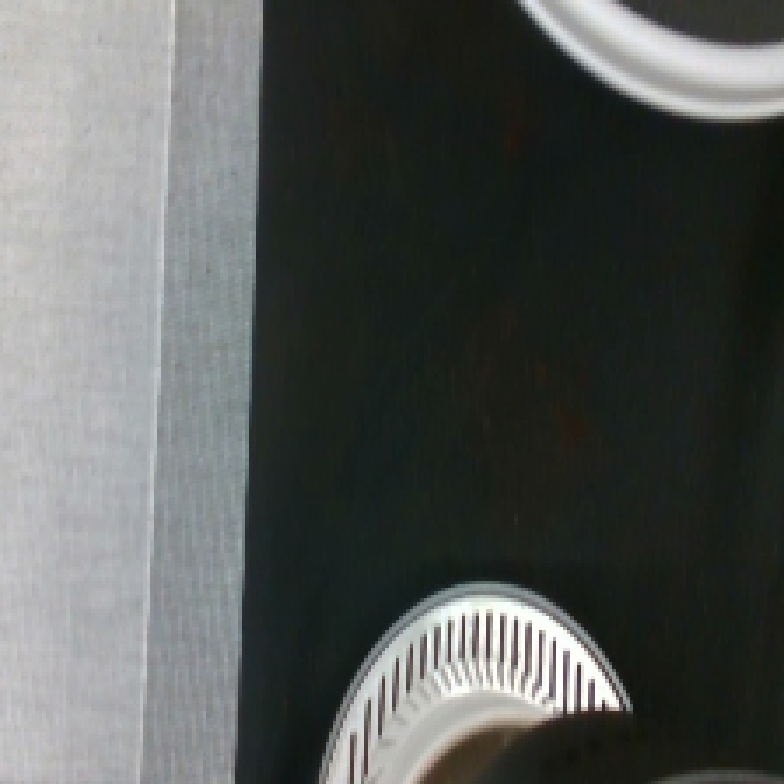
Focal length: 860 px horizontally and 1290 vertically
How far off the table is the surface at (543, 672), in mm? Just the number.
25

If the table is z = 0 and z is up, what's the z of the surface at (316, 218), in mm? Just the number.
0

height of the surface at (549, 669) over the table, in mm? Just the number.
25

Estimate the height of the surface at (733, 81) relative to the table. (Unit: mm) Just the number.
16

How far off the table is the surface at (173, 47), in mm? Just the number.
0

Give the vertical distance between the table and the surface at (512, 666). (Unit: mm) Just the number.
25

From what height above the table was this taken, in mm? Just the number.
401

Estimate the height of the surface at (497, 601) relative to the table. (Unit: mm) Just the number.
24

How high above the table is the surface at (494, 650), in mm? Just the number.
25

